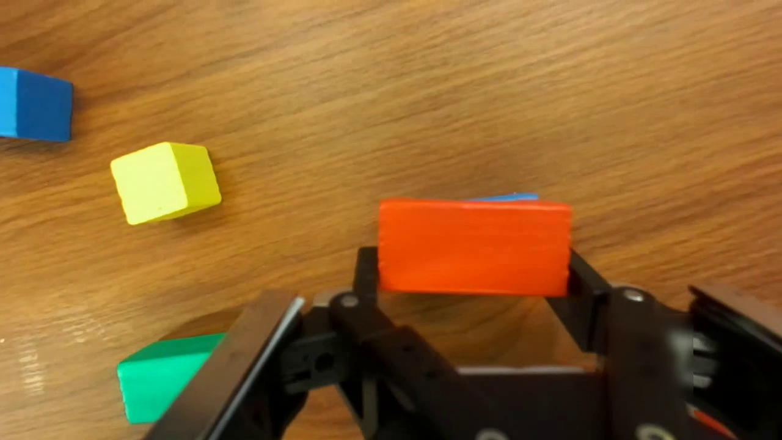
I need the length of the orange block. Use metres.
About 0.063 m

Give me the width of the orange block, please. Use metres.
About 0.031 m

